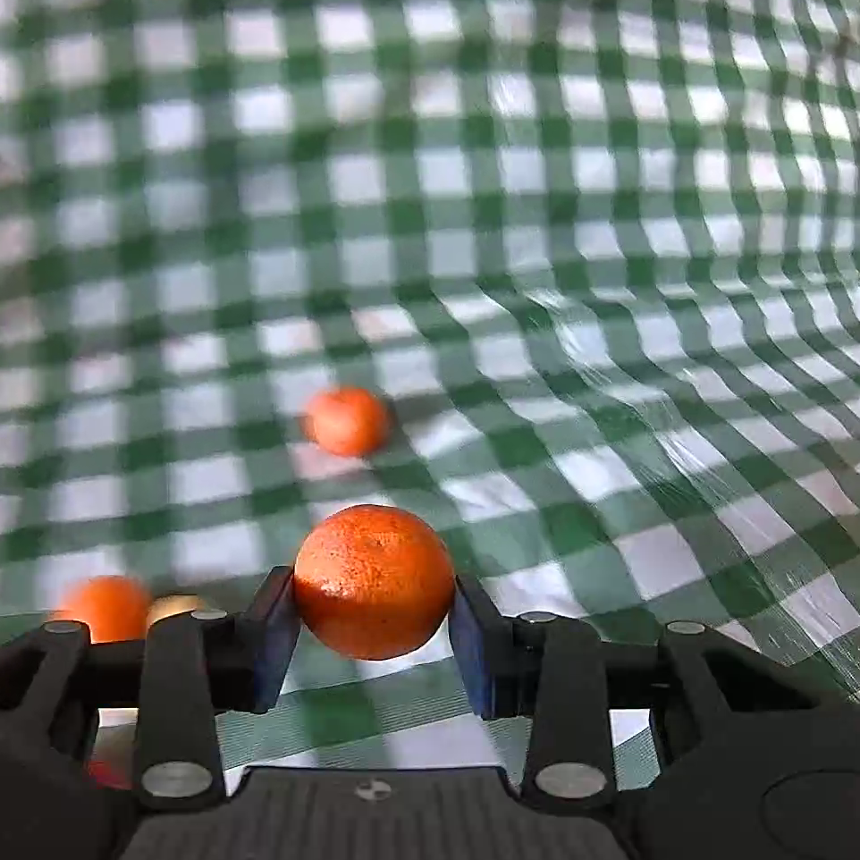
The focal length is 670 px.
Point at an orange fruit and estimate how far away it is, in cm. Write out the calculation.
Pixel: (375, 571)
Edge pixels: (293, 582), (452, 582)
Size in pixels = 452 - 293 = 159 px
True size ~ 3.0 cm
Depth = focal length * true size / size in pixels = 670 * 3.0 / 159 = 12.6 cm
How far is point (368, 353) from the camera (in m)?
0.40
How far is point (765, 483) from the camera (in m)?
0.30
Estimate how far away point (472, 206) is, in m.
0.45
